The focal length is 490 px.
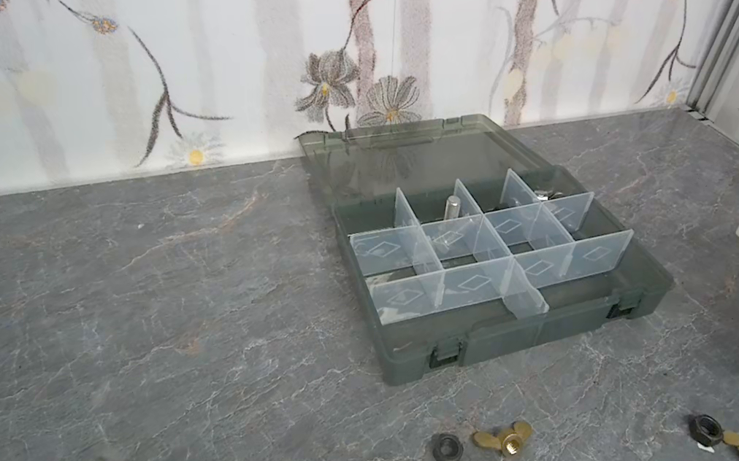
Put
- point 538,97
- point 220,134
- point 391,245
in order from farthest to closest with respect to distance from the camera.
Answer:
point 538,97
point 220,134
point 391,245

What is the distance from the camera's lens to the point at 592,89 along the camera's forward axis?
0.83 meters

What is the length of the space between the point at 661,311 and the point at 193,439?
46.5 cm

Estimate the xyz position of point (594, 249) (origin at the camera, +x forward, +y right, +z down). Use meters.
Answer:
(0.511, 0.238, 0.017)

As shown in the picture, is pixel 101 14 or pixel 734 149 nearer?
pixel 101 14

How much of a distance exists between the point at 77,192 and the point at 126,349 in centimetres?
25.6

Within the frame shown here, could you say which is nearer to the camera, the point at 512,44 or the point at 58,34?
the point at 58,34

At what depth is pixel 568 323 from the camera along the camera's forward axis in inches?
18.19

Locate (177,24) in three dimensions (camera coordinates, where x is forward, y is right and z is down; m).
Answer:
(0.582, -0.229, -0.232)

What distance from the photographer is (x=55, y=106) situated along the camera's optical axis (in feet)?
1.94

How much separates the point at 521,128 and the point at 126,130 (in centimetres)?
58.2

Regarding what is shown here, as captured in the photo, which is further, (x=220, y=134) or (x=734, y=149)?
(x=734, y=149)

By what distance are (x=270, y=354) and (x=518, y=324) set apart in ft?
0.74

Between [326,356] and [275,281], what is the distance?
0.10m

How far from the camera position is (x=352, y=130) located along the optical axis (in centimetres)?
73.9

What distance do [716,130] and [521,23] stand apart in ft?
1.25

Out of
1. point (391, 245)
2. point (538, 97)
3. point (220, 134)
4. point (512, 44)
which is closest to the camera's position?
point (391, 245)

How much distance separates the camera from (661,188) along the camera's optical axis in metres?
0.67

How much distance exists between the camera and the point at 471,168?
681mm

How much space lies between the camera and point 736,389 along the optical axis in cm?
44.3

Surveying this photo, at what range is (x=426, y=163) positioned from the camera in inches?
26.93

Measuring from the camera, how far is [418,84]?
72.6 centimetres

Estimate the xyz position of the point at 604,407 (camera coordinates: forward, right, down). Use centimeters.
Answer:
(42.6, 20.5, 14.3)
